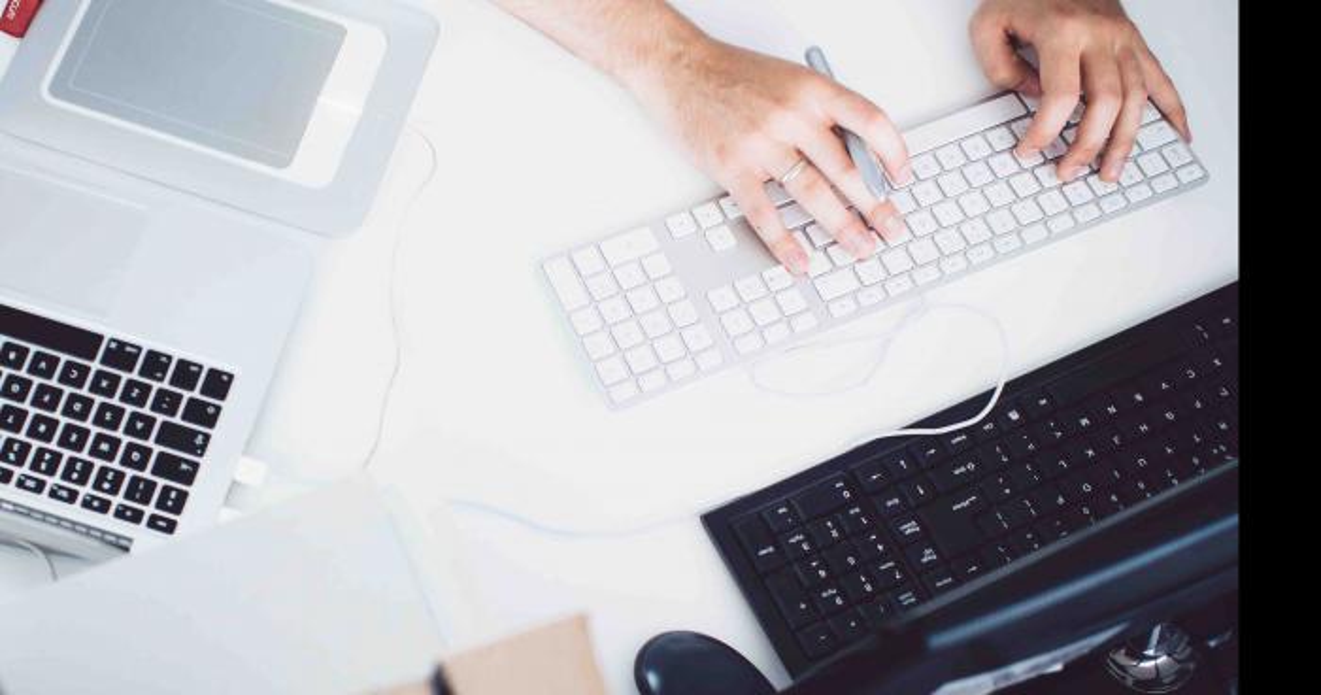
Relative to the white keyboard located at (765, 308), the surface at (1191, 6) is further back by 0.20m.
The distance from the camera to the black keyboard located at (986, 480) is 1.22m.
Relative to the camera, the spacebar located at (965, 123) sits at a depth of 1.33m.
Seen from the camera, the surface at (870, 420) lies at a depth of 1.25m.
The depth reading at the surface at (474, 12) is 1.32m.
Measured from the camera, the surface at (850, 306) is 1.26m away.
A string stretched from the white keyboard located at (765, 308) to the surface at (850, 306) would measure 0.06m.
